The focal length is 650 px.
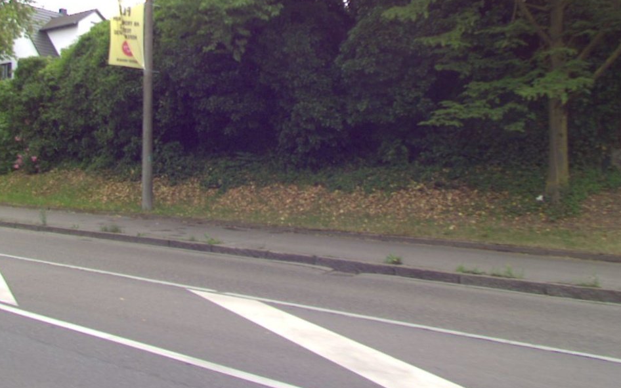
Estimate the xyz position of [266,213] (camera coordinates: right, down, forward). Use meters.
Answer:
(-1.06, 0.45, 15.56)

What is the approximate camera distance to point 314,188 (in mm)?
16594

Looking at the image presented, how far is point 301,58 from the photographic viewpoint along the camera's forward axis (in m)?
16.4

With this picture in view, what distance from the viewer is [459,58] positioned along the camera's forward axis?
1425cm

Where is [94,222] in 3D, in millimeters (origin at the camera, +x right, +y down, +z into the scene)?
(-5372, 699, 15864)

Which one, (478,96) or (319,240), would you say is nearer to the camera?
(319,240)

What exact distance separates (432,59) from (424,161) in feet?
8.97

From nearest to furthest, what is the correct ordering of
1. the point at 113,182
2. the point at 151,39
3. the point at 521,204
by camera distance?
1. the point at 521,204
2. the point at 151,39
3. the point at 113,182

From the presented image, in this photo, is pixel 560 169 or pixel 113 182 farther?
pixel 113 182

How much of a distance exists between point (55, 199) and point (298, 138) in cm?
843

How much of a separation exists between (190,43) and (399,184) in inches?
233

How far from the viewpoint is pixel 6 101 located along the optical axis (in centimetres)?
2462

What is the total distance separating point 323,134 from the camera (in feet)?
52.5

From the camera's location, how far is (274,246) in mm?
11704

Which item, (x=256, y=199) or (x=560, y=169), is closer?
(x=560, y=169)

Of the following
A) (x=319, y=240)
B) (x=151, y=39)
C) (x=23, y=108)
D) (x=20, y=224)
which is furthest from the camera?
(x=23, y=108)

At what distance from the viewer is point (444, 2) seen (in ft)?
45.6

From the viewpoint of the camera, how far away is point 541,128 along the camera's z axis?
14.8 meters

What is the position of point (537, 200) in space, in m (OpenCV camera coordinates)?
(4.35, 0.10, 13.46)

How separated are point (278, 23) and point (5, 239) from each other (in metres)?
7.70

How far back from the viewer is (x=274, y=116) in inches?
724

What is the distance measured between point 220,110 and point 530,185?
303 inches

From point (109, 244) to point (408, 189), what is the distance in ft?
22.5
